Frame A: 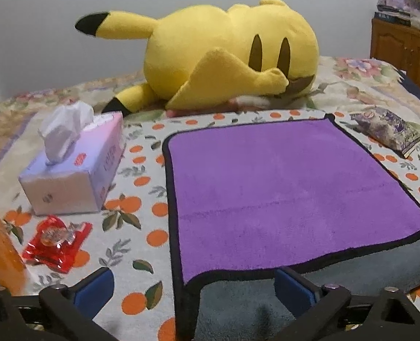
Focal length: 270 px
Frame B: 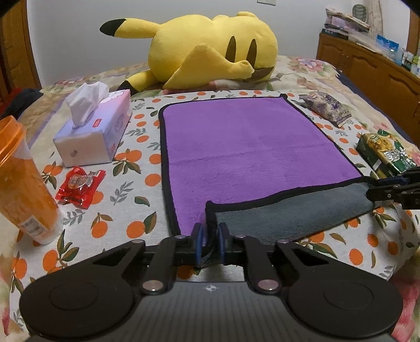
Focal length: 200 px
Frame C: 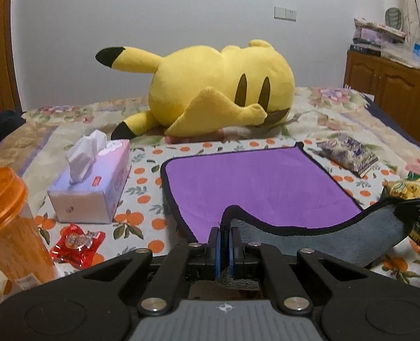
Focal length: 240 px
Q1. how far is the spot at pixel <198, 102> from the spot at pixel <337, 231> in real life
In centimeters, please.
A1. Somewhere around 36.4 cm.

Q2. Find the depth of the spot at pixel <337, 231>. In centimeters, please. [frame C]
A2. The depth is 21.9 cm.

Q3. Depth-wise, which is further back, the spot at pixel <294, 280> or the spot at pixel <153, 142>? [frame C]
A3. Farther: the spot at pixel <153, 142>

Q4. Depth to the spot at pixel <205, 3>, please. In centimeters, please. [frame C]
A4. I'd say 129.7 cm.

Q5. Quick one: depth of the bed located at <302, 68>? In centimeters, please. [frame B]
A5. The depth is 73.1 cm.

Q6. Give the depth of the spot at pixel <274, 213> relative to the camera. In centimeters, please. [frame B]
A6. The spot at pixel <274, 213> sits about 18.6 cm away.

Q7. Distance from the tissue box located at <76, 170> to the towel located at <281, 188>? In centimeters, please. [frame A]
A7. Approximately 21.5 cm.

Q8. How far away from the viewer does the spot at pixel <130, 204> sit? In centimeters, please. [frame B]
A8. I'd estimate 20.6 cm.

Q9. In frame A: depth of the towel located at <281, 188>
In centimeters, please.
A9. Approximately 29.3 cm.

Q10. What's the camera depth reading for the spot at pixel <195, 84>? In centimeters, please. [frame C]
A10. Around 52.4 cm.

